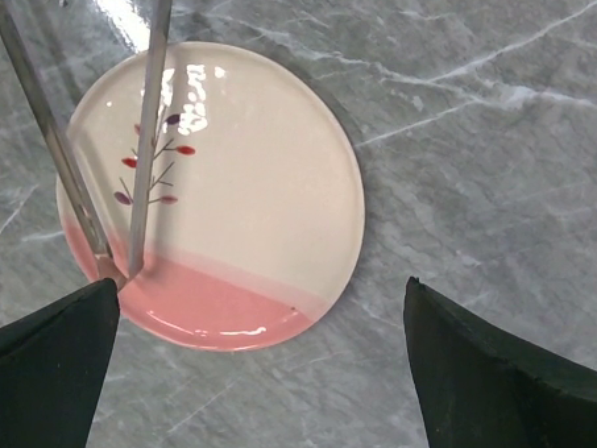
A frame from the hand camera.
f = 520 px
- Out of the spot at pixel 405,241 and the spot at pixel 233,432, which one is the farther away?
= spot at pixel 233,432
- Out of the spot at pixel 515,28 and the spot at pixel 340,241, which one is the farther away?
= spot at pixel 340,241
- Out of the spot at pixel 96,21 and the spot at pixel 486,360, which one is the farther away?
= spot at pixel 96,21
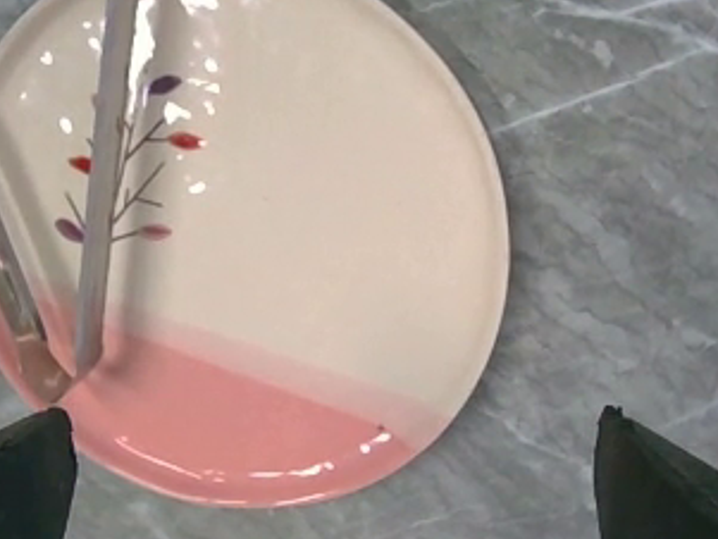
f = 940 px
- Out of the spot at pixel 320,53 and the spot at pixel 285,506, which one is the farther away?
= spot at pixel 285,506
